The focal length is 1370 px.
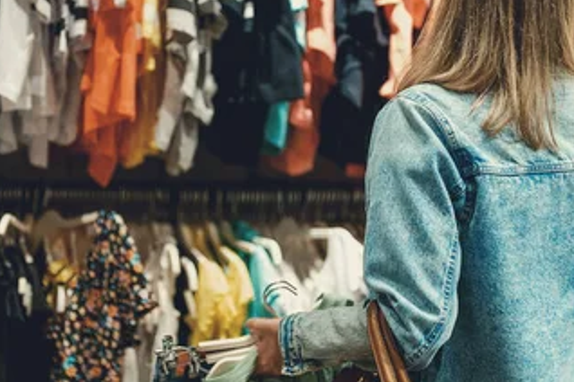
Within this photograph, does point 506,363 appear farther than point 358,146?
No

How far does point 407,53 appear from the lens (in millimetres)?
3459

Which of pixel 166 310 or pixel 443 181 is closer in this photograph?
pixel 443 181

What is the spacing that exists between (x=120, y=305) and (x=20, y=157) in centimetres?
92

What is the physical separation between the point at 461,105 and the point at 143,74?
5.29 ft

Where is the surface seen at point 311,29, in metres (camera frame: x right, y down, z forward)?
(0.06, -0.41, 3.46)

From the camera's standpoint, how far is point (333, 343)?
2070 millimetres

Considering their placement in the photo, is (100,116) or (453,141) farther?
(100,116)

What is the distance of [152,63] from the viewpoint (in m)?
3.35

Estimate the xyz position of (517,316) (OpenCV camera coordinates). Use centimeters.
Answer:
(33, 18, 197)

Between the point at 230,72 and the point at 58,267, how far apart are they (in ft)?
2.14

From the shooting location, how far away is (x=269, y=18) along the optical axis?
133 inches

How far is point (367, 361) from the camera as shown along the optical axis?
6.84 ft

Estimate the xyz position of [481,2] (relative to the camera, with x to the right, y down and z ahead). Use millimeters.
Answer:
(279, -271, 1971)

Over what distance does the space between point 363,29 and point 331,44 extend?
9 centimetres

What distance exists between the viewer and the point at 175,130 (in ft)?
11.5

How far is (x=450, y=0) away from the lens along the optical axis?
6.58ft

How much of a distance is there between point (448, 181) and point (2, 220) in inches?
72.5

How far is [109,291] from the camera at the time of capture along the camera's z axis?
3212 mm

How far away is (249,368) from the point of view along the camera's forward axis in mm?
2429

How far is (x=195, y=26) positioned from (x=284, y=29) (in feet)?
0.73
